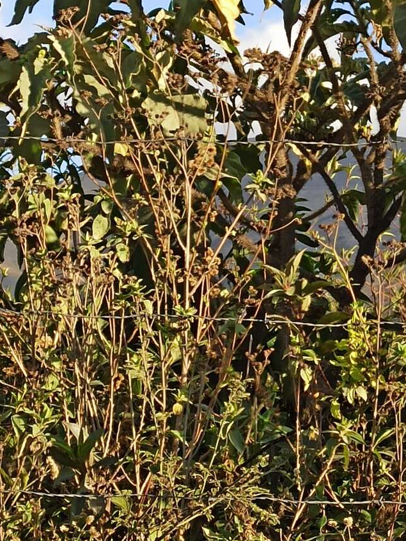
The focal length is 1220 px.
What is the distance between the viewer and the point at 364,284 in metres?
3.33

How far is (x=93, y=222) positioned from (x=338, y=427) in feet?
2.97

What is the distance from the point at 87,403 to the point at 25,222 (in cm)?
51

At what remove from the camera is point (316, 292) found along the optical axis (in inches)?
135

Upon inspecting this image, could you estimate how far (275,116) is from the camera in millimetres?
3354

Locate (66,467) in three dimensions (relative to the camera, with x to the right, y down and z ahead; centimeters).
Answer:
(-35, 51, 327)

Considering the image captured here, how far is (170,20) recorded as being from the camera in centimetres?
360

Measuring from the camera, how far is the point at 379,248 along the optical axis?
3397 millimetres

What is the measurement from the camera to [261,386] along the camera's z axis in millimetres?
3288

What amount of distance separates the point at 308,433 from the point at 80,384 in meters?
0.60

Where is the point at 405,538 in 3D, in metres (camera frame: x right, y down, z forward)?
(0.53, 0.69, 3.22)

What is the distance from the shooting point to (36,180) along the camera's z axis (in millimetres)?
3310

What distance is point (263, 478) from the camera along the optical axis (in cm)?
334

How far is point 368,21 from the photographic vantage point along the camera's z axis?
3.64 metres

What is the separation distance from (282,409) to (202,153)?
2.62ft

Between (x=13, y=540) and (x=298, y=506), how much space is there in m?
0.71

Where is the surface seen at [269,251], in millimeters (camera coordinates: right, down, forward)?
(194, -55, 3562)

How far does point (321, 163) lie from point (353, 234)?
28 centimetres
